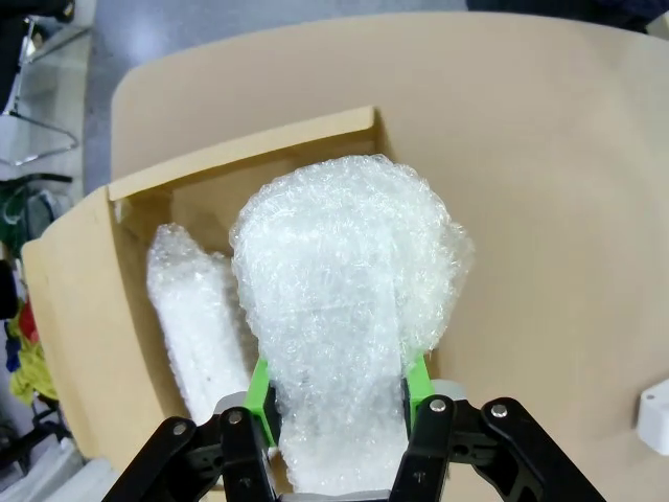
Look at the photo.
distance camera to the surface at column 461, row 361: 29.7 cm
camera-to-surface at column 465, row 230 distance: 28.8 cm
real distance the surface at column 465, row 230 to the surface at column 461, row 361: 10.8 cm
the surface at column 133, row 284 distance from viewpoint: 23.0 cm
